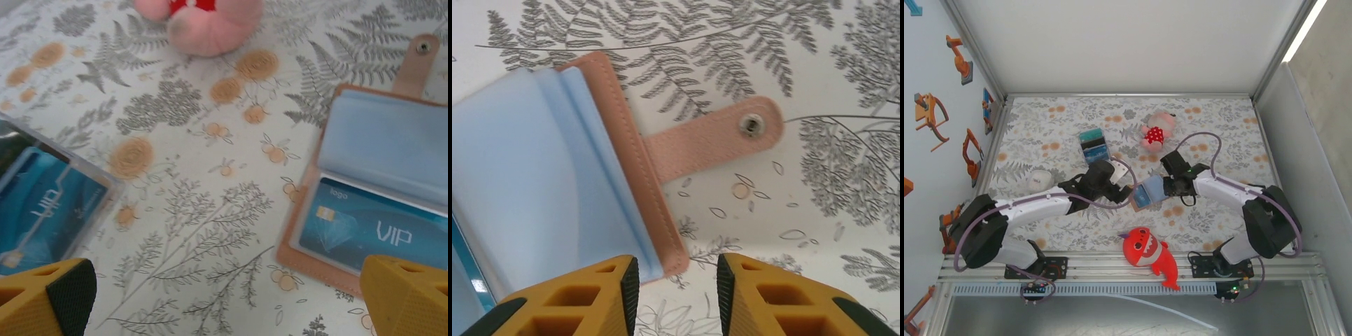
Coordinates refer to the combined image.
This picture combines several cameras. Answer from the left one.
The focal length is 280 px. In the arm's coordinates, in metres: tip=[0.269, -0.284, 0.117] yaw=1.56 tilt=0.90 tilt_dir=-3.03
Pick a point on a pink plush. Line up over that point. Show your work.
Pink plush: at (204, 24)
Spot straight below the gripper: (252, 286)
Offset right in the image ~ -0.024 m
Offset up in the image ~ 0.200 m
Image right, in the arm's axes = (cos(yaw), sin(yaw)) = (cos(1.56), sin(1.56)) = (0.011, 1.000)
Image up, in the arm's axes = (-sin(yaw), cos(yaw)) = (-1.000, 0.011)
Move = offset right * image right + offset up * image up = -0.024 * (0.011, 1.000) + 0.200 * (-1.000, 0.011) = (-0.200, -0.022) m
Goal = tip + move = (0.269, -0.284) + (-0.200, -0.022) = (0.069, -0.306) m
Length of the move = sqrt((-0.200)**2 + (-0.022)**2) = 0.201 m
Already lined up (within 0.02 m)? 0.201 >= 0.02, so no
